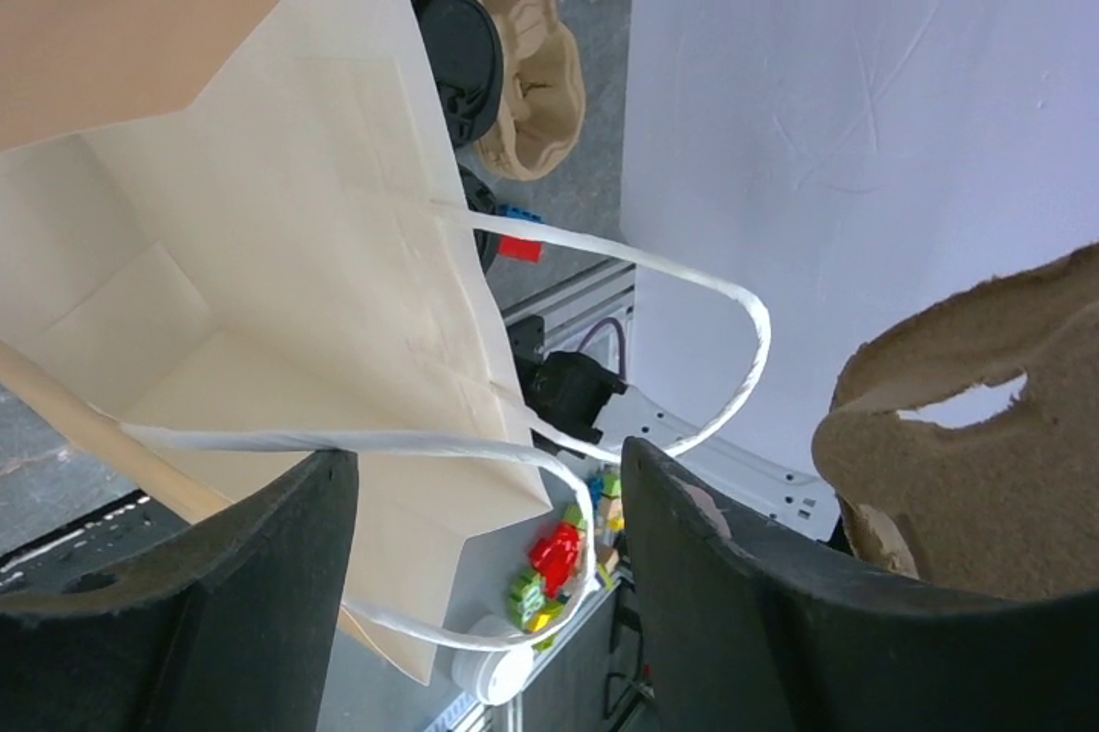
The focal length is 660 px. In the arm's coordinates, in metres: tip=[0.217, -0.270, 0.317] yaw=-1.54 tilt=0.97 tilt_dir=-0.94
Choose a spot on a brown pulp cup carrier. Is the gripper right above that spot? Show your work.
Brown pulp cup carrier: at (989, 502)
Where the gripper would land: (19, 258)
Offset right in the image: about 0.026 m
Offset up in the image: about 0.010 m, after correcting for the viewing angle (in raw pixels, the point is below the landing spot)
Image right, in the arm's axes = (cos(yaw), sin(yaw)) = (cos(-1.54), sin(-1.54)) = (0.031, -1.000)
Image up, in the arm's axes = (-sin(yaw), cos(yaw)) = (1.000, 0.031)
Move = offset right * image right + offset up * image up = 0.026 * (0.031, -1.000) + 0.010 * (1.000, 0.031) = (0.011, -0.026) m
New position = tip + move = (0.217, -0.270) + (0.011, -0.026) = (0.228, -0.296) m
Length of the move = sqrt(0.011^2 + (-0.026)^2) = 0.028 m
Lined up (within 0.02 m)? 0.028 >= 0.02, so no
